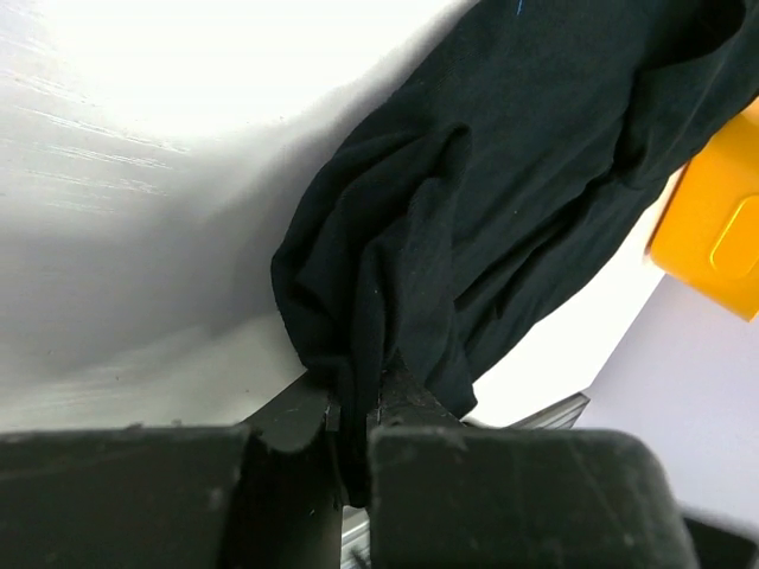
Q1. What's the distance to the t-shirt at (510, 179) from the camera position? [centimetres] Format: JSON
A1. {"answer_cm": 19.5}

Q2. Sideways distance, fingertips to the t-shirt at (510, 179)? [centimetres] Format: JSON Use signs: + is right.
A2. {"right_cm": 6.0}

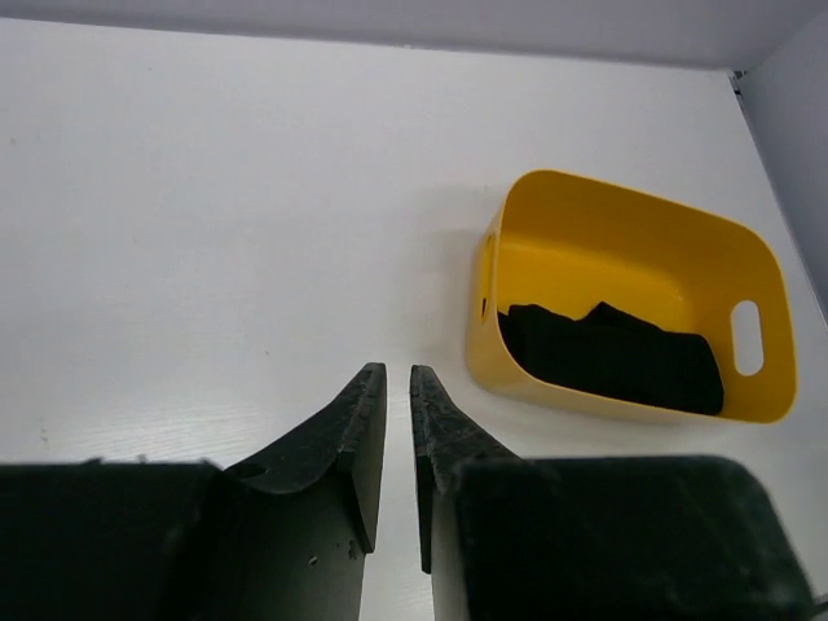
Q3. What's the distance to the dark cloth at (608, 364) from the camera position? [centimetres] Format: JSON
A3. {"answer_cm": 51.3}

Q4. Sideways distance, fingertips to the dark cloth at (608, 364)? [centimetres] Format: JSON Use signs: + is right.
A4. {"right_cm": 20.1}

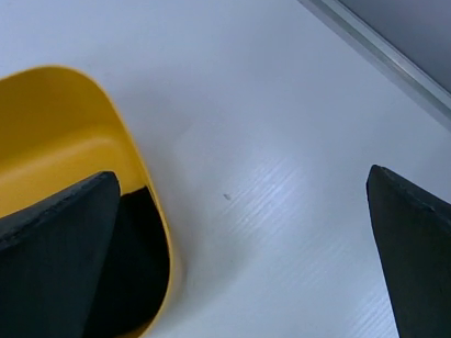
Q5. What's the distance to the cloth at (128, 266) from the camera position? [centimetres] Format: JSON
A5. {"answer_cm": 35.0}

Q6. Sideways distance, fingertips to the metal rail at (397, 68)? [centimetres] Format: JSON Count right as positive.
A6. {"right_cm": 15.4}

